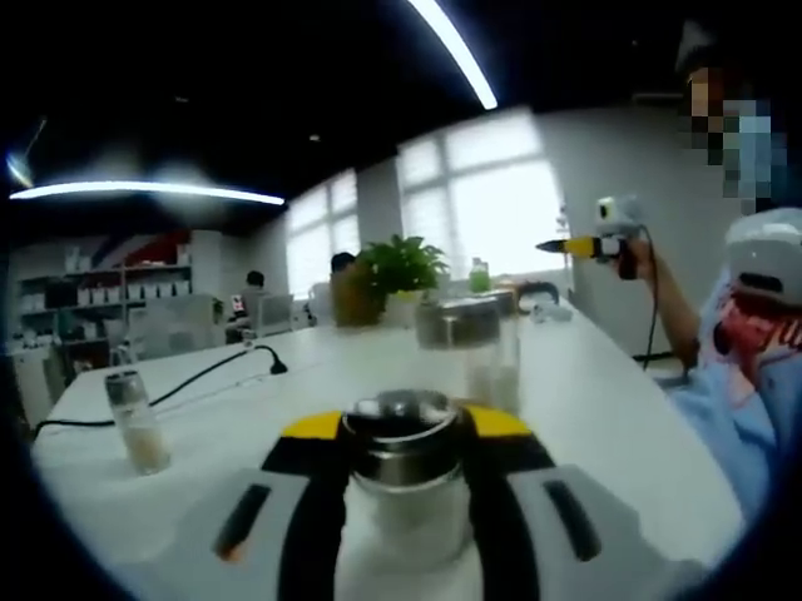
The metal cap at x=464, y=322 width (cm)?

2.7 cm.

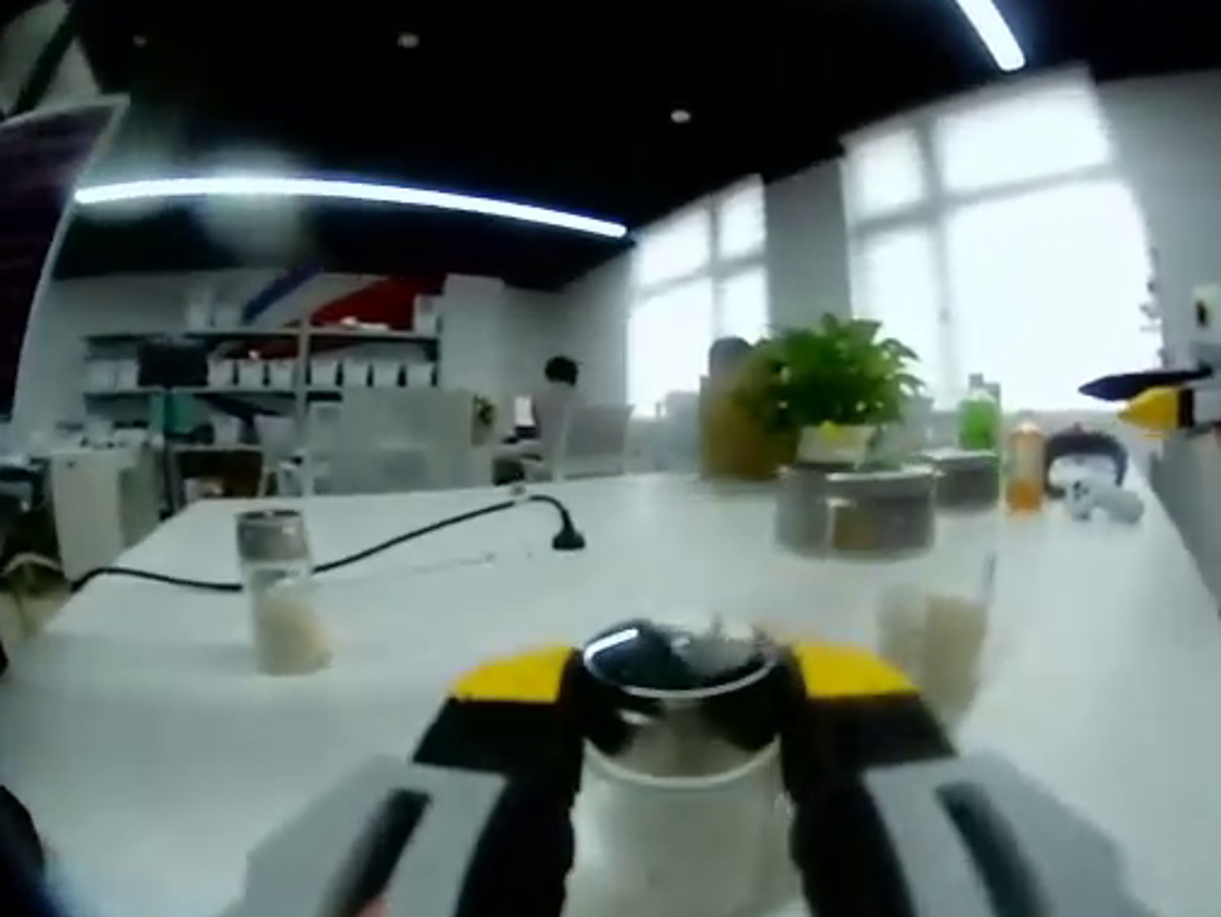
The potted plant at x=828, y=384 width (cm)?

28.6 cm.

